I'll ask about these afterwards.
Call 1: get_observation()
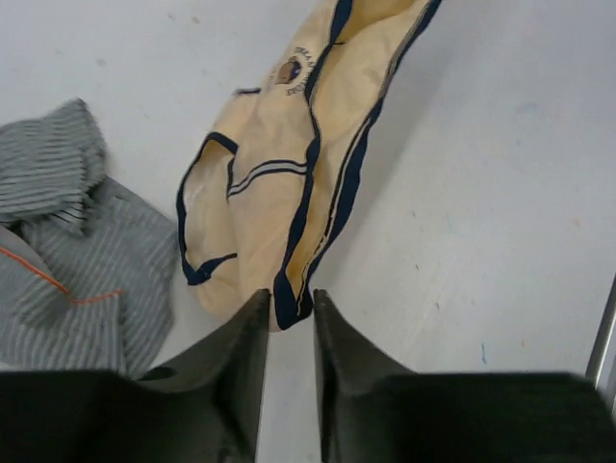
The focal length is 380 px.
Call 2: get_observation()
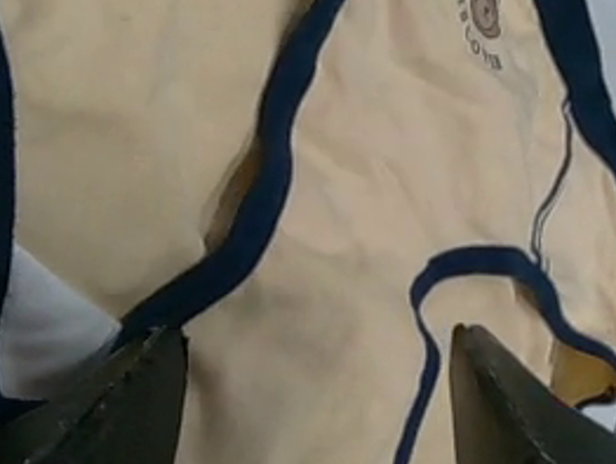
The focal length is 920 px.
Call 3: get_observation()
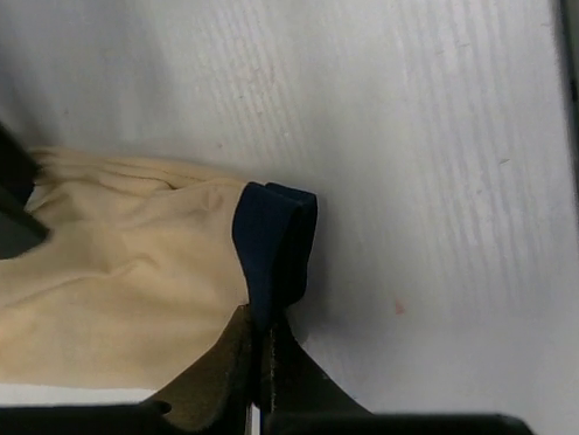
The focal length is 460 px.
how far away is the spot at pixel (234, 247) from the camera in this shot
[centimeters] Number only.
14.1
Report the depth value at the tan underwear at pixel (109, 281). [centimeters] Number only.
15.1
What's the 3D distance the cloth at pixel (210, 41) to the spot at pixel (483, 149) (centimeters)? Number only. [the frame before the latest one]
10.2
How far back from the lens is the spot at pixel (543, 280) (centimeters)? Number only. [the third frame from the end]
32.6
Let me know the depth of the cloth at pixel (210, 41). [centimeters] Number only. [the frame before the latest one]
15.8
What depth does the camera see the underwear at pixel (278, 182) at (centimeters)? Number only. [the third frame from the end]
18.4
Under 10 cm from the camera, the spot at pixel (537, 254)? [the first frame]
no
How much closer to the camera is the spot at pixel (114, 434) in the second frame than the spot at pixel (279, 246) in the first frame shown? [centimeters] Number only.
6.5
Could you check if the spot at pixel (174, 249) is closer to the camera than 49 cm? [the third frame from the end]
yes
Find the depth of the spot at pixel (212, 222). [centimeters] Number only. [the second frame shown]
16.2
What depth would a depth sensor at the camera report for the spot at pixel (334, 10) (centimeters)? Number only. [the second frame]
18.1
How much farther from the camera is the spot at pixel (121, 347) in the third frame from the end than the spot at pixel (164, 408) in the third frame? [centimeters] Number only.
21.3
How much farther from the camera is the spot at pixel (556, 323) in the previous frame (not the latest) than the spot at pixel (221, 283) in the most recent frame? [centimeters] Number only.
14.8
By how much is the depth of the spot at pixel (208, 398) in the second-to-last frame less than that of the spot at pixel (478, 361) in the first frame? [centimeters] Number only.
14.2
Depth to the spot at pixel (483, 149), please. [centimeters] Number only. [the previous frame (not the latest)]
23.7
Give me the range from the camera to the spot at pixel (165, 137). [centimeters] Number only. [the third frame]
14.4
